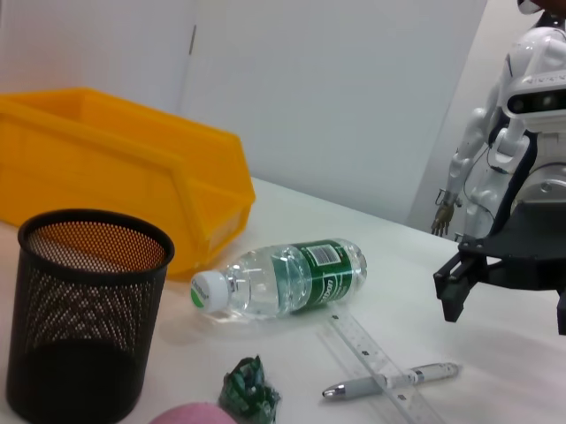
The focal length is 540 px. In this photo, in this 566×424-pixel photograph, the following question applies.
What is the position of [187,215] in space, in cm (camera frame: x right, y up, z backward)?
(-7.3, -0.1, -44.2)

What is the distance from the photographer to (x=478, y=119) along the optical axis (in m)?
2.16

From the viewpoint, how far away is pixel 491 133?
205.6 cm

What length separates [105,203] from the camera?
46.2cm

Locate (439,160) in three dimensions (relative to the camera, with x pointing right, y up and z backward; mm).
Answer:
(739, 244, -2453)

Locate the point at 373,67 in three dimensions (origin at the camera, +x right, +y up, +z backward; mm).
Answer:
(140, 213, -786)

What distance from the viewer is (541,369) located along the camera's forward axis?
19.66 inches

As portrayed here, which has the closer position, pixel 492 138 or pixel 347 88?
pixel 347 88

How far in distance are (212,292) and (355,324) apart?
0.14 metres

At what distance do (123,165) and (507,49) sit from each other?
213.9 centimetres

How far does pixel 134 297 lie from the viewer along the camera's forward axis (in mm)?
284

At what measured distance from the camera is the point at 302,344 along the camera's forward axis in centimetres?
43.8

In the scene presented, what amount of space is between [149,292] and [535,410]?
330 millimetres

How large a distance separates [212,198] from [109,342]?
28.5cm

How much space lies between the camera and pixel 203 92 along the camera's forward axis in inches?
32.86

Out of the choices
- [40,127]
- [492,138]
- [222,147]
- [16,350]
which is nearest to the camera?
[16,350]

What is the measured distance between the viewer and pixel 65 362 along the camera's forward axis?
0.28 meters

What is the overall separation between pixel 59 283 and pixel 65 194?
0.22 m

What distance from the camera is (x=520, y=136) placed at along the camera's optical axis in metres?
1.76

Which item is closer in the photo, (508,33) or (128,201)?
(128,201)

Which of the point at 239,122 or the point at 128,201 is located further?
the point at 239,122

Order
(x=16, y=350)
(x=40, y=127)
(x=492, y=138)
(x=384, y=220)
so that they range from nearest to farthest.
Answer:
(x=16, y=350) → (x=40, y=127) → (x=384, y=220) → (x=492, y=138)

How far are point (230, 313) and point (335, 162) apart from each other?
436mm
